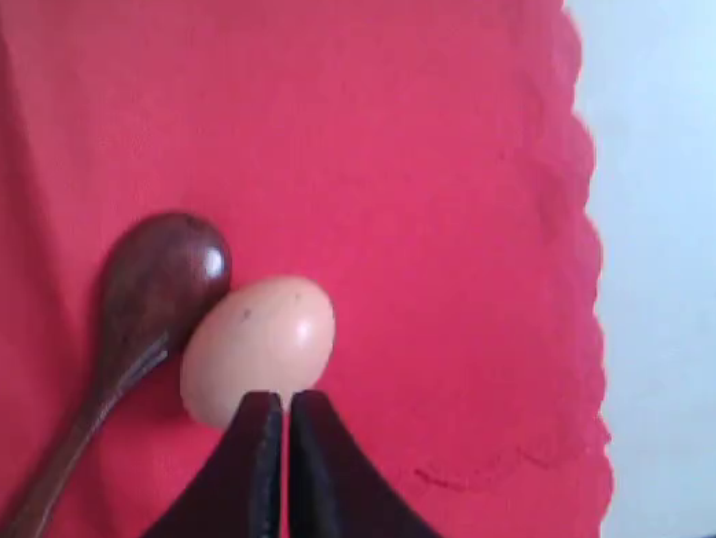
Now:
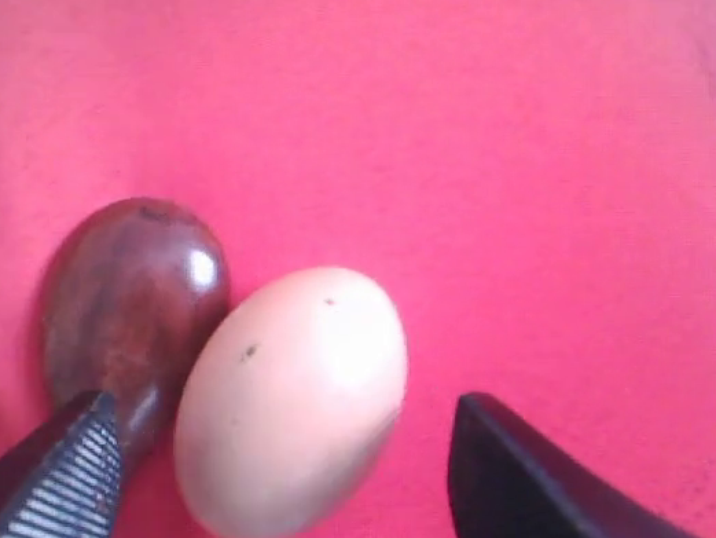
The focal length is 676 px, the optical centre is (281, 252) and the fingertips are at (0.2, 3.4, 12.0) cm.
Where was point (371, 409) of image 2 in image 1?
[309, 361]
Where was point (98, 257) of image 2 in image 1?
[153, 243]
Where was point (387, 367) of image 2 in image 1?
[322, 340]
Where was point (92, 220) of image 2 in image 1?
[151, 218]
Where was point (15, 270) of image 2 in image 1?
[96, 241]
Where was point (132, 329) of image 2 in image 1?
[167, 292]
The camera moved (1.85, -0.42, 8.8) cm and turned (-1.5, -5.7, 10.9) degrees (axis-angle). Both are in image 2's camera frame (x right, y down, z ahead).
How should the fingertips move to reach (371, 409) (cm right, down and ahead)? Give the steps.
Same point in image 1: (309, 361)
Lens distortion: small
With the camera's turn undone = (309, 361) rotated by (1.5, 5.7, -10.9) degrees = (395, 330)
Parallax in y = 330 - 409 = -79 px
Pixels from centre = 330 - 252 = 78 px
Depth = (focal length * move down - pixels from centre * move ahead) / parallax = (676 * (-0.42) - 78 * 8.8) / (-79) = (-283.92 - 686.4) / (-79) = -970.32 / (-79) = 12.3 cm
Right of the camera = (x - centre x) * depth / focal length = (371 - 281) * 12.3 / 676 = 1.6 cm
Down from the camera = (y - centre y) * depth / focal length = (409 - 252) * 12.3 / 676 = 2.9 cm
From the fingertips = (right, down, depth) - fingertips = (1.6, 2.9, 12.3) - (0.2, 3.4, 12.0) = (1.4, -0.5, 0.3) cm
Between the fingers? yes
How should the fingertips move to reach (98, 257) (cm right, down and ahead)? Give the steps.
Same point in image 1: (153, 243)
Lens distortion: small
With the camera's turn undone = (153, 243) rotated by (1.5, 5.7, -10.9) degrees = (220, 243)
Parallax in x = 220 - 98 = 122 px
Pixels from centre = 220 - 281 = -61 px
Depth = (focal length * move right - pixels from centre * move ahead) / parallax = (676 * 1.85 - (-61) * 8.8) / 122 = (1250.6 - (-536.8)) / 122 = 1787.4 / 122 = 14.7 cm
Right of the camera = (x - centre x) * depth / focal length = (98 - 281) * 14.7 / 676 = -4.0 cm
Down from the camera = (y - centre y) * depth / focal length = (257 - 252) * 14.7 / 676 = 0.1 cm
From the fingertips = (right, down, depth) - fingertips = (-4.0, 0.1, 14.7) - (0.2, 3.4, 12.0) = (-4.2, -3.3, 2.7) cm
Between the fingers? no
